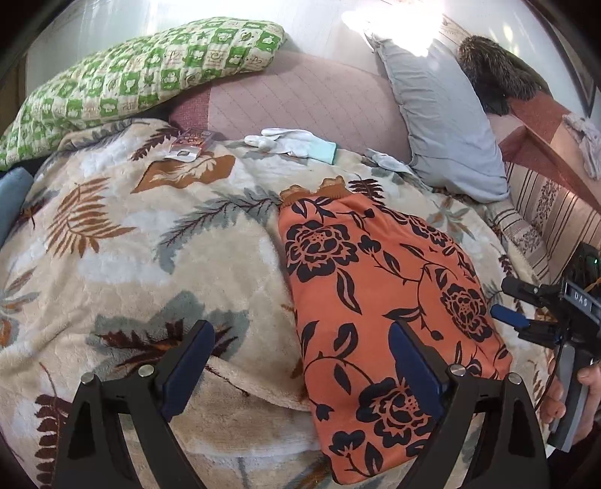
what is distance between the grey pillow near (443, 113) and the point near (192, 143)
Give it in centimeters. No need to be exact. Say it as you would aloud. forty-nine centimetres
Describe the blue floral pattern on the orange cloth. The floral pattern on the orange cloth is black, not blue.
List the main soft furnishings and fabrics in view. Leaf-print blanket, orange floral cloth, green-and-white patterned pillow, grey pillow, pink quilted cushion, striped cushion
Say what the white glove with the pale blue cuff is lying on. It is lying on the leaf-patterned blanket.
